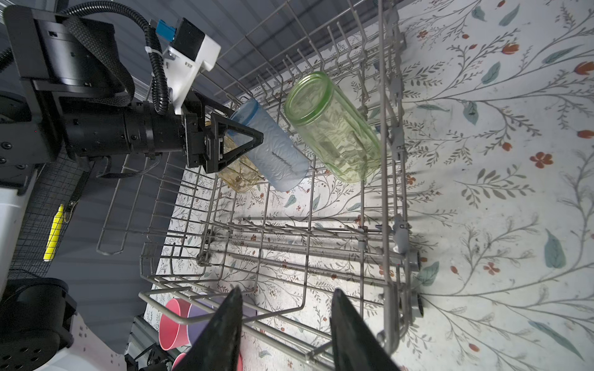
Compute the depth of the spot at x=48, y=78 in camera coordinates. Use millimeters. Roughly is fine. Roughly 175 millimeters
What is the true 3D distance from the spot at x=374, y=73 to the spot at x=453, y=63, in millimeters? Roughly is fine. Roughly 121 millimeters
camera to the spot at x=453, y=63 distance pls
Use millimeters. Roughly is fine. Roughly 313 millimeters
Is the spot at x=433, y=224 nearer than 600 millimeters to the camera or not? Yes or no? Yes
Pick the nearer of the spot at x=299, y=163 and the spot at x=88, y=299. The spot at x=299, y=163
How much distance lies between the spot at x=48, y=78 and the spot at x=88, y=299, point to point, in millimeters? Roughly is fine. Roughly 745 millimeters
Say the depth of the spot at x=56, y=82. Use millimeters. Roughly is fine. Roughly 177 millimeters
